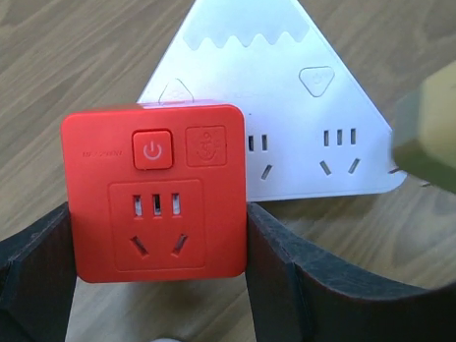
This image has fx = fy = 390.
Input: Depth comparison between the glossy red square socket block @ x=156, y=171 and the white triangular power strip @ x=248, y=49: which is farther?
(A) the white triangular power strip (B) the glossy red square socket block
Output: A
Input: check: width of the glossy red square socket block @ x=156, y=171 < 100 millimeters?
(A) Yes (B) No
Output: A
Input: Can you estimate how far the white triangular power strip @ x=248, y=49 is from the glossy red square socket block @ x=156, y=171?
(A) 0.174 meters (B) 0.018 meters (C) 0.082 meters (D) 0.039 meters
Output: C
